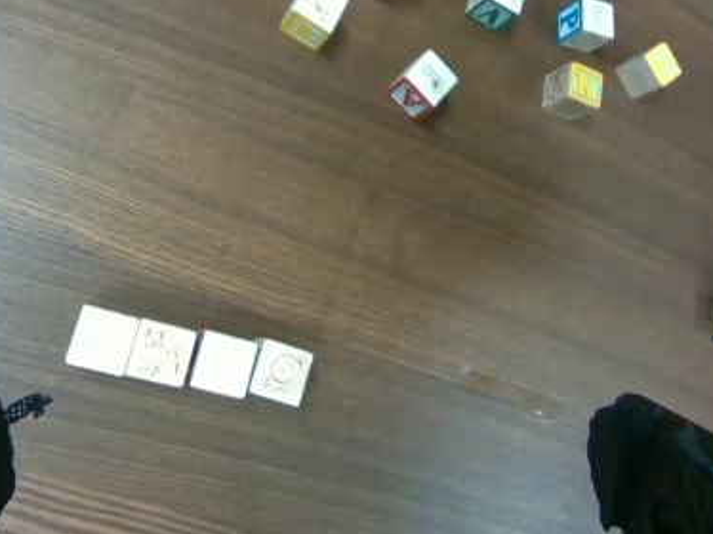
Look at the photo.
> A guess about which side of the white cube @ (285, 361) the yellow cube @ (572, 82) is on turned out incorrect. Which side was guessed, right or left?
left
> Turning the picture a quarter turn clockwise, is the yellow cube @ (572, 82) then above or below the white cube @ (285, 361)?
below
